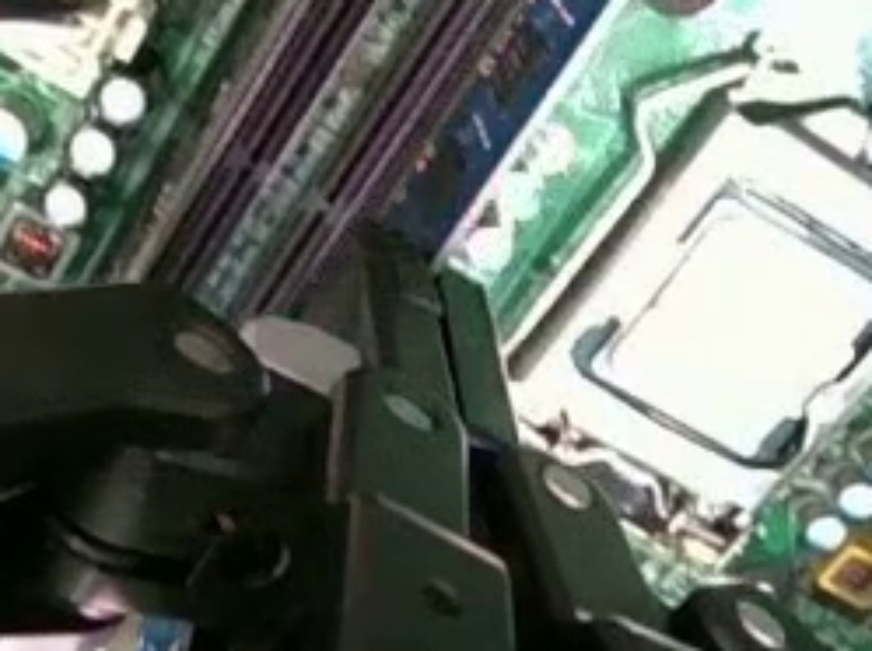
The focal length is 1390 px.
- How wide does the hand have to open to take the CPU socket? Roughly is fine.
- Approximately 2 inches.
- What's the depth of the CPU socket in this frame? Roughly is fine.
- Roughly 8 inches.
